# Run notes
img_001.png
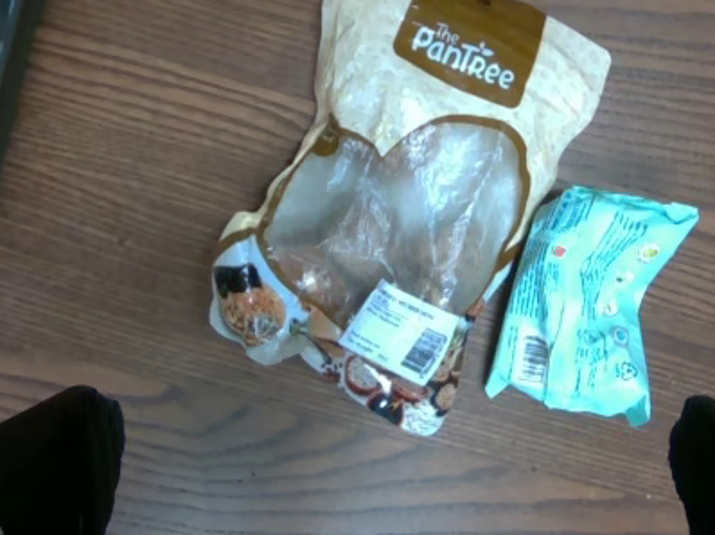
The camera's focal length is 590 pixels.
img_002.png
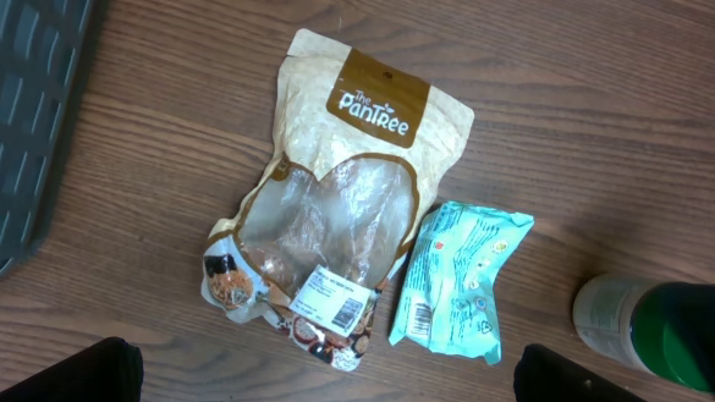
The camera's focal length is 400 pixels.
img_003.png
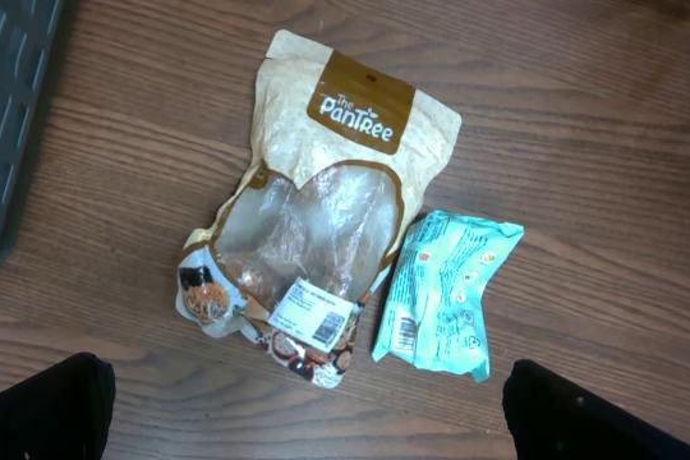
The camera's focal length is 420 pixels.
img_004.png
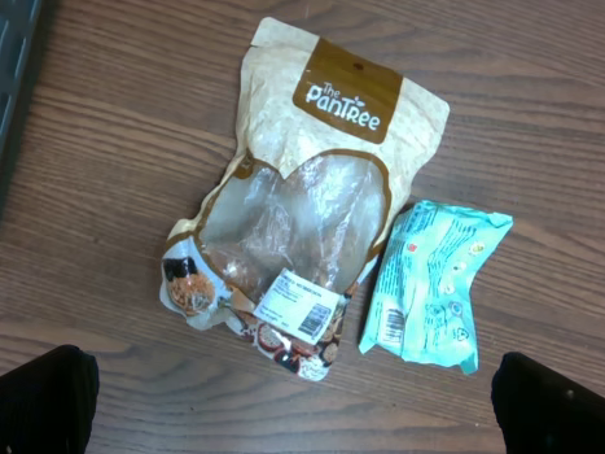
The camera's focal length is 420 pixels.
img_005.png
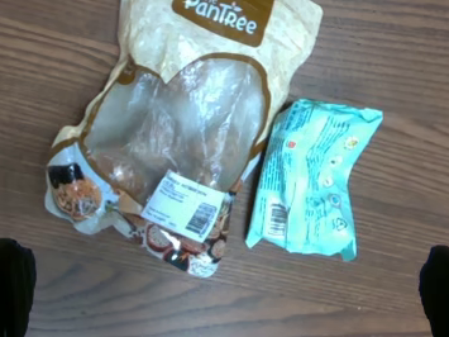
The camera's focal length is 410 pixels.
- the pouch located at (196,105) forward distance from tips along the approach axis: 0.19 metres.
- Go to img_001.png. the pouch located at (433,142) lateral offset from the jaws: Right by 0.02 metres.
